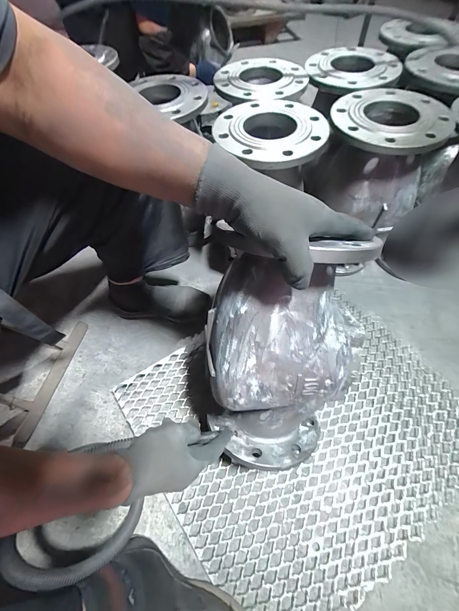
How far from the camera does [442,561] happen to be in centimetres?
45.0

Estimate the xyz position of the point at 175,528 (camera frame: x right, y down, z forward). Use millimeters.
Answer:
(-102, 424, 491)

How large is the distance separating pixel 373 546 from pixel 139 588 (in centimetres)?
39.5

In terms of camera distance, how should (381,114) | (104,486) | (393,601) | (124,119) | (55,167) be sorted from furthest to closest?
(381,114) > (393,601) > (55,167) > (104,486) > (124,119)

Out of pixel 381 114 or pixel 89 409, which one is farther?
pixel 89 409

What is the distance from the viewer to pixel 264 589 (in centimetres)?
44.0

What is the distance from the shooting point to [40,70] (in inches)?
8.29

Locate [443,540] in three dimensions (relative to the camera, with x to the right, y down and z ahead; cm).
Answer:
(38.0, 41.8, 46.0)

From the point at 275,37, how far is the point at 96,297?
1.981 m

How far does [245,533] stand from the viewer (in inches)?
18.68

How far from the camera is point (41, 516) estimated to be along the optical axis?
0.261 m

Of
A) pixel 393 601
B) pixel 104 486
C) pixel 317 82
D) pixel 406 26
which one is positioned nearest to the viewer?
pixel 104 486

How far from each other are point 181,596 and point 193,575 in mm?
76

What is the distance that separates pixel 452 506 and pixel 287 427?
0.346m

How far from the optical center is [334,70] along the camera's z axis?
23.69 inches

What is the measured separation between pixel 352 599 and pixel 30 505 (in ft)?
1.705

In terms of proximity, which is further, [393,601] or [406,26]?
[406,26]

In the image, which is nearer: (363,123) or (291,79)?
(363,123)

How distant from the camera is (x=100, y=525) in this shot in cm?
49.9

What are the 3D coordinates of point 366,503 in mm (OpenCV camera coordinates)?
(259, 375, 489)

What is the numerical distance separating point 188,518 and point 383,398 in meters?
0.473

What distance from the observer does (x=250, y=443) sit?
44.6 cm

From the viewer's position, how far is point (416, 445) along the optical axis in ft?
1.731
